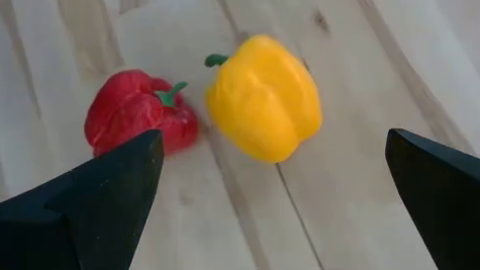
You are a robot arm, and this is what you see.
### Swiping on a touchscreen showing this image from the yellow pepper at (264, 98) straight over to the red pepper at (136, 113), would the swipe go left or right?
left

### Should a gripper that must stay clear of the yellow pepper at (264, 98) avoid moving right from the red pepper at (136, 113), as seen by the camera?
yes

